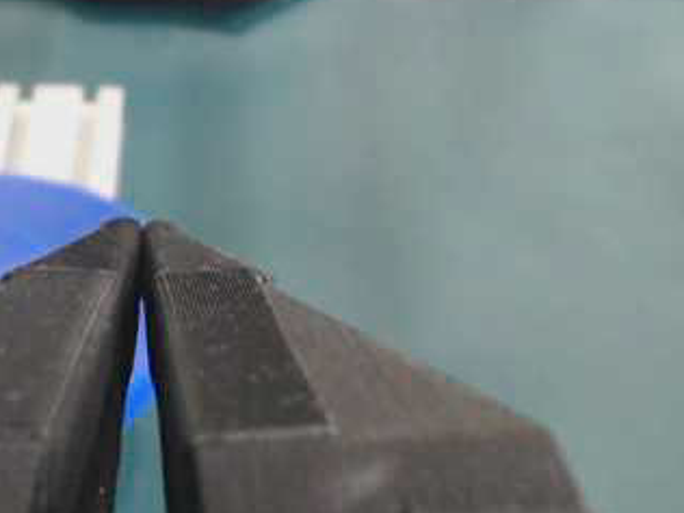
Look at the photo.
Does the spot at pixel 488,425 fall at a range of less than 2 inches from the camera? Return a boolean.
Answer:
False
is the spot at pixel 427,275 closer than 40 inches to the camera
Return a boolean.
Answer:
True
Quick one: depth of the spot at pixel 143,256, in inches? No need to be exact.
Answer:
Close to 6 inches.
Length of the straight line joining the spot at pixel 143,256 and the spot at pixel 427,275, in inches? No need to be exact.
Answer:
About 19 inches.
